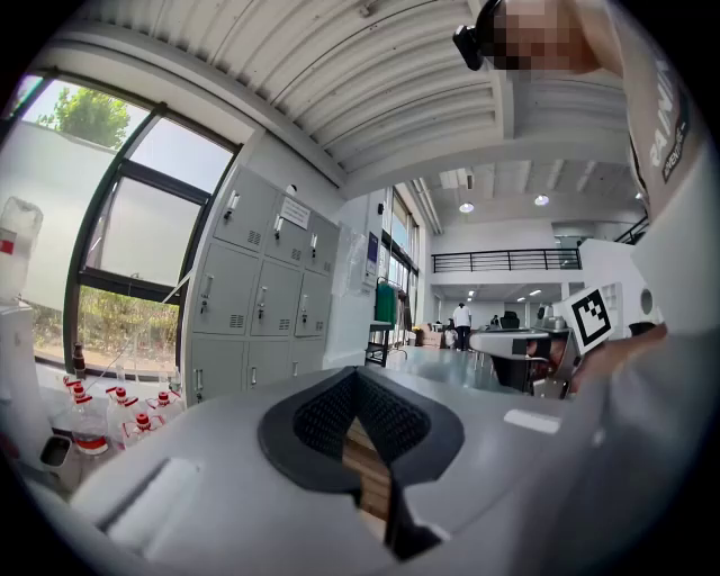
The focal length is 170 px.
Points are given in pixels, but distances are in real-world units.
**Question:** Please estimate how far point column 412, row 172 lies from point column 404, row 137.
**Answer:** approx 0.39 meters

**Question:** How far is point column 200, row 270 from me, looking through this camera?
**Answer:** It's 0.60 meters away.

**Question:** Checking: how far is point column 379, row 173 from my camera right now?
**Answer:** I'd estimate 1.70 meters.

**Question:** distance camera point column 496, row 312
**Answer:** It's 5.90 meters away.

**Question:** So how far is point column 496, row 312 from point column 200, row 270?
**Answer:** Somewhere around 8.50 meters.

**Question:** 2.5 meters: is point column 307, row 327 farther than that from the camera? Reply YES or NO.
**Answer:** NO

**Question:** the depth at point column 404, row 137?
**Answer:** Depth: 1.41 meters.

